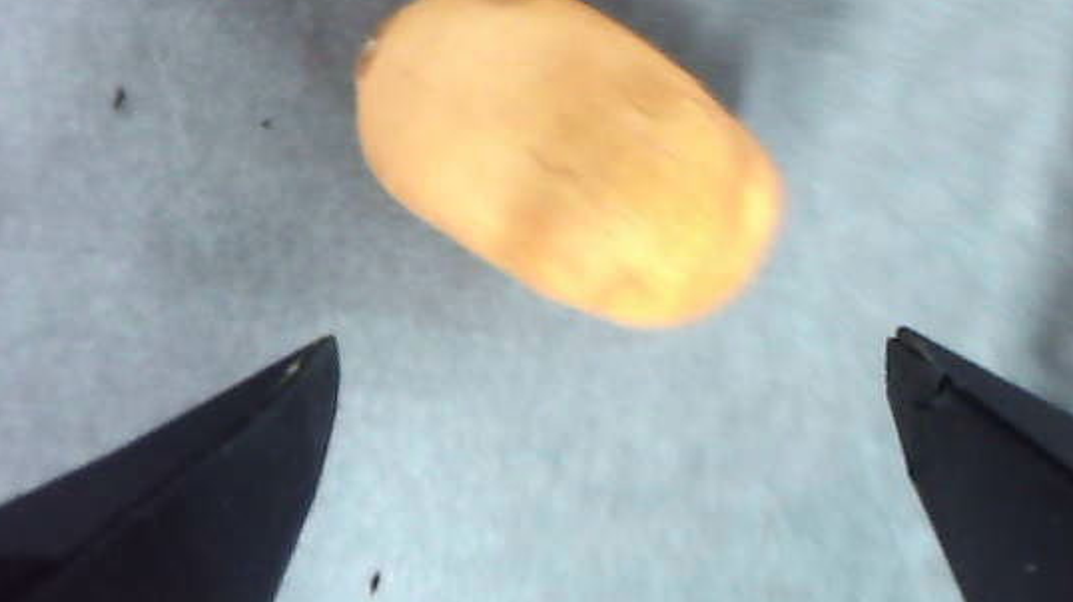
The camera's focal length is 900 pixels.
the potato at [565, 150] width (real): 53 mm
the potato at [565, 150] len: 92 mm
